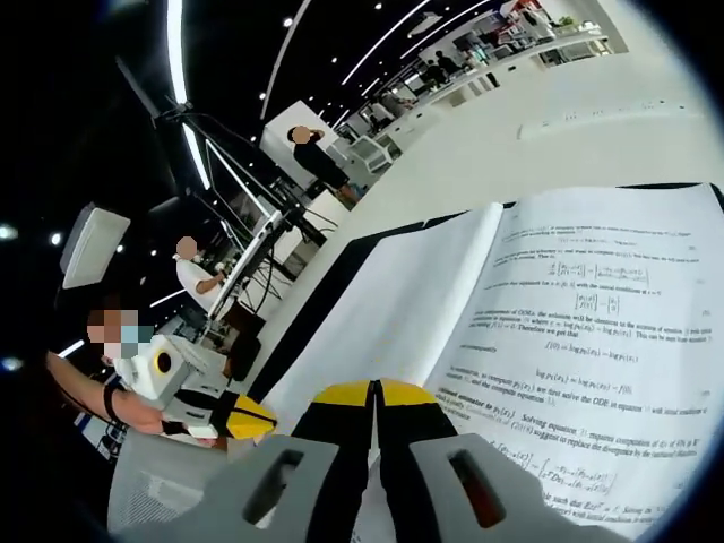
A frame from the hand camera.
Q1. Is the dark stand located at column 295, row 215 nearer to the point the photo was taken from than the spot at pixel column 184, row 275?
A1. Yes.

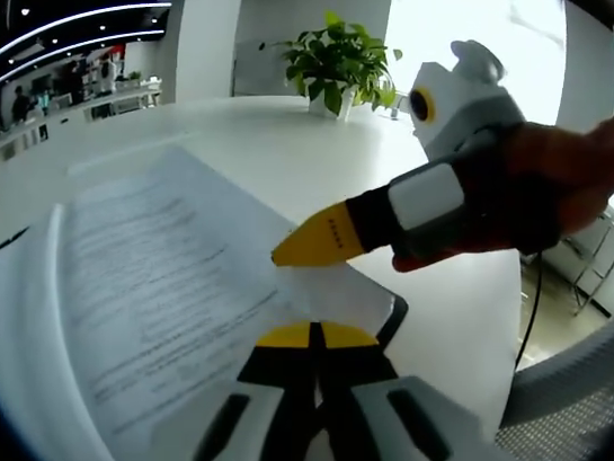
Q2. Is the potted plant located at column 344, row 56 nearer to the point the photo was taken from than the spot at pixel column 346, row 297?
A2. No.

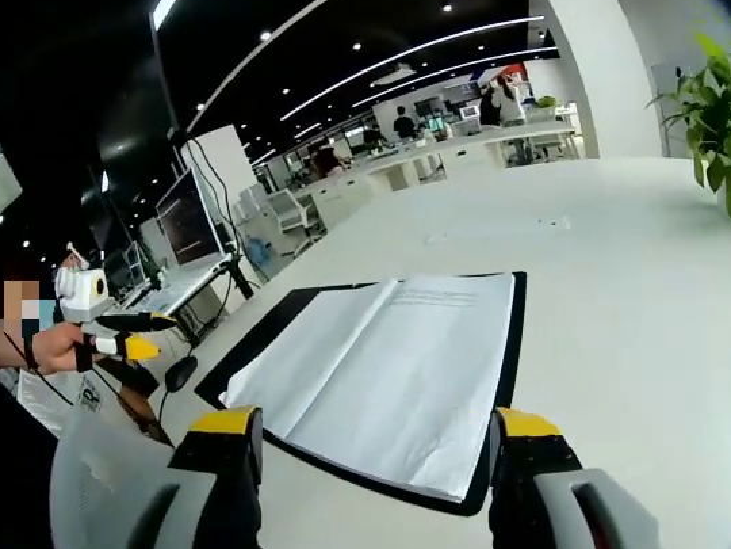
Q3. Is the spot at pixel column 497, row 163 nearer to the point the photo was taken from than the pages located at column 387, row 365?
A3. No.

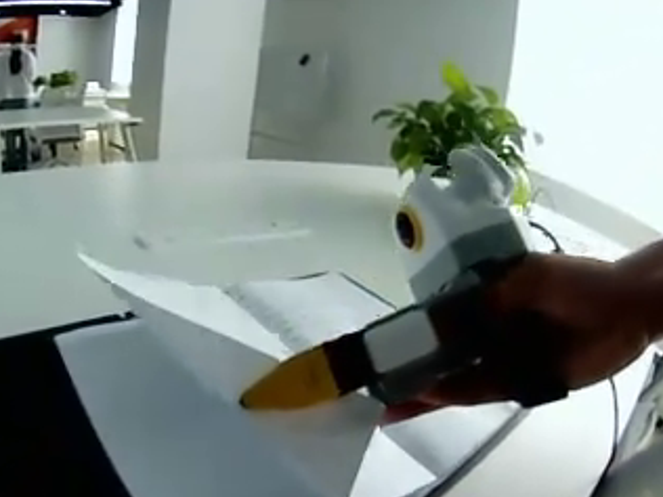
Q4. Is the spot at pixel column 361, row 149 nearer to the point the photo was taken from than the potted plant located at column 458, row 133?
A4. No.

